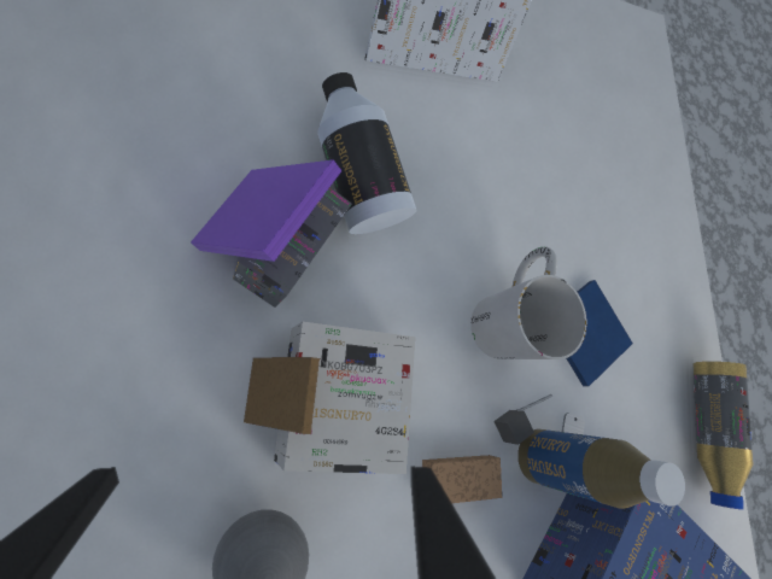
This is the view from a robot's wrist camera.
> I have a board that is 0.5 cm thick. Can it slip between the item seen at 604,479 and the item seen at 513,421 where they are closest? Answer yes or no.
Yes.
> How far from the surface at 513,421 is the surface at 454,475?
7.8 cm.
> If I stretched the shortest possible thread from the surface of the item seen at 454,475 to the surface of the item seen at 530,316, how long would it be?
9.3 cm.
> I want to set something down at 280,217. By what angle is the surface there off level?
60 deg.
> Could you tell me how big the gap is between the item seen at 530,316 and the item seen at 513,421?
5.0 cm.
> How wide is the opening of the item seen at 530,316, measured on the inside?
7.1 cm.
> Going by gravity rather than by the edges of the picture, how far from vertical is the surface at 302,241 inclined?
90 deg.
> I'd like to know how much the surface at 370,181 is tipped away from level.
25 deg.
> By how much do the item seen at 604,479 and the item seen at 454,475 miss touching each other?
3.3 cm.
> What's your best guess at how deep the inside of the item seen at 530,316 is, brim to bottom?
8.0 cm.
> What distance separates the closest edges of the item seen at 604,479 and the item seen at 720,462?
18.5 cm.
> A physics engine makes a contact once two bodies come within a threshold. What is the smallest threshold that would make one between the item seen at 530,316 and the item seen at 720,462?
23.5 cm.
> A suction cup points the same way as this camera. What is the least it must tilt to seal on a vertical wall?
66 deg.
